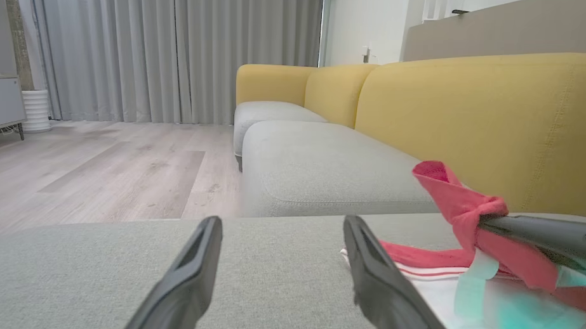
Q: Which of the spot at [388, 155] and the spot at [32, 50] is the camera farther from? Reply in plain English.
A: The spot at [32, 50] is farther.
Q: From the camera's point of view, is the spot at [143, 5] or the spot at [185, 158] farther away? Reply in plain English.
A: The spot at [143, 5], it's more distant.
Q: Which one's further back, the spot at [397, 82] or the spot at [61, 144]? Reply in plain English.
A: The spot at [61, 144] is the farther one.
